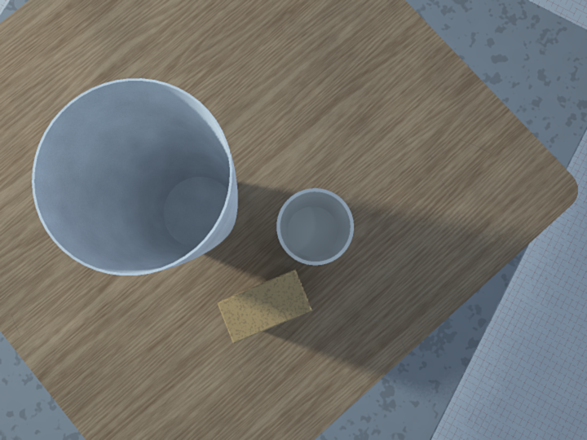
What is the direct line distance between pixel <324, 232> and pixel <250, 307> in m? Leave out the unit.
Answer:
0.110
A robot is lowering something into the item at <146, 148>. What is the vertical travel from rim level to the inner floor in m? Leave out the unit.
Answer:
0.155
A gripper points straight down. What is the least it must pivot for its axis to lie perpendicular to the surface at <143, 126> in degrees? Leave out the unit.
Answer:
84
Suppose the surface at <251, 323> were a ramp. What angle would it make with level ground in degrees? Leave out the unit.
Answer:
0
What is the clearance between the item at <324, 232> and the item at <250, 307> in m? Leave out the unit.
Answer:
0.006
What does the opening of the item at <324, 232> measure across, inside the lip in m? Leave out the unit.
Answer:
0.051
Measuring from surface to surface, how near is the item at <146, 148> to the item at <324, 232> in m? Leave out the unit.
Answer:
0.029
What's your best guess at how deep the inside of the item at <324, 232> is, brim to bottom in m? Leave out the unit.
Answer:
0.049
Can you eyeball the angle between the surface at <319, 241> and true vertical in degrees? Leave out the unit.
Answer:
90
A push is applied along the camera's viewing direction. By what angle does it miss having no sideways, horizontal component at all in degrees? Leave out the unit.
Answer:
6
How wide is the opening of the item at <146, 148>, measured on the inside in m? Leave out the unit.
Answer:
0.097
